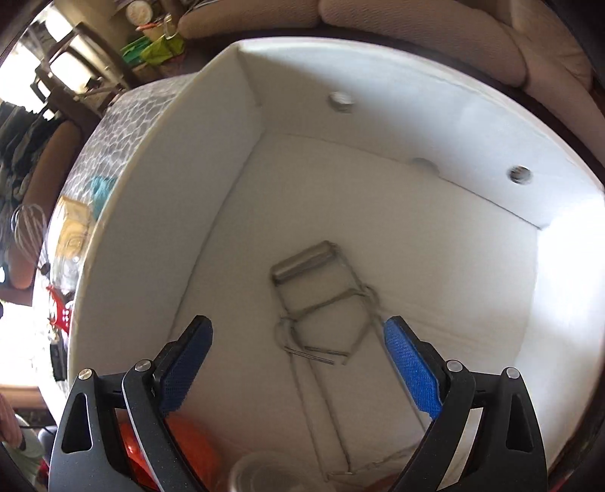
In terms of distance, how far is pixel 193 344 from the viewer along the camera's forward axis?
90 millimetres

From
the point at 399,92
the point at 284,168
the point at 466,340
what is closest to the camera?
the point at 399,92

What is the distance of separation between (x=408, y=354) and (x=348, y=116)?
0.17 meters

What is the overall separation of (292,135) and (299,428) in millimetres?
274

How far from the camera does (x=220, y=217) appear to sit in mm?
206

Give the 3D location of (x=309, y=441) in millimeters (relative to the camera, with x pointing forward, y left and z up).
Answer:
(152, -11, -164)

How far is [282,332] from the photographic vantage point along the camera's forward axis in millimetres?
177

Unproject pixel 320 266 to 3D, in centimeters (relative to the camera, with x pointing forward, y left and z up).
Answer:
(18.3, -1.8, -1.2)

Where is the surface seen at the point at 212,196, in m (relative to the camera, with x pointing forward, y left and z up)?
(0.186, 0.073, 0.047)

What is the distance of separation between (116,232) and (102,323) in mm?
62

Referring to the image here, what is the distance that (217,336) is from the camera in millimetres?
183

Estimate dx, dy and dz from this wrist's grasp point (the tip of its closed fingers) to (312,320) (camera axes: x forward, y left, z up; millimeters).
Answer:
(46, -10, -17)

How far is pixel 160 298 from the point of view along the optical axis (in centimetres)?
16.1

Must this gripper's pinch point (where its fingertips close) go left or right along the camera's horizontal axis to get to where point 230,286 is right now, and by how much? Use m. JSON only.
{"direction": "left", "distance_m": 0.058}

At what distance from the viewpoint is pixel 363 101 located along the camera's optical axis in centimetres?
14.0

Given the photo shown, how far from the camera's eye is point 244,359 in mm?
176

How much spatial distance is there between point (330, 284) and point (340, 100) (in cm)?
14.4

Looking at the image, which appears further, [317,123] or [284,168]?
[284,168]

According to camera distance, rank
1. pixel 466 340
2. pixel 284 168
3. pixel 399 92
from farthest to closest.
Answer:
pixel 284 168
pixel 466 340
pixel 399 92

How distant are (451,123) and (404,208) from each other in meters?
0.08

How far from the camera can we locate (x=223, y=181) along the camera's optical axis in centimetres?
19.1

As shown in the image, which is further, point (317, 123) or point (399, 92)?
point (317, 123)

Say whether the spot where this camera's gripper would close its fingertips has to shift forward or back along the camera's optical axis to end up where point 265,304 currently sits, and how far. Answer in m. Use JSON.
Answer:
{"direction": "forward", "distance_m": 0.054}

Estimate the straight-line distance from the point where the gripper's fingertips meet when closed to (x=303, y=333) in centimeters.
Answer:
5.3

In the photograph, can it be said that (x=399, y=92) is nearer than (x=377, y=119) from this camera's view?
Yes

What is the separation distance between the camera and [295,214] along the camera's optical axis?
196 millimetres

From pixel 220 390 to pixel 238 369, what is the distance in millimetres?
29
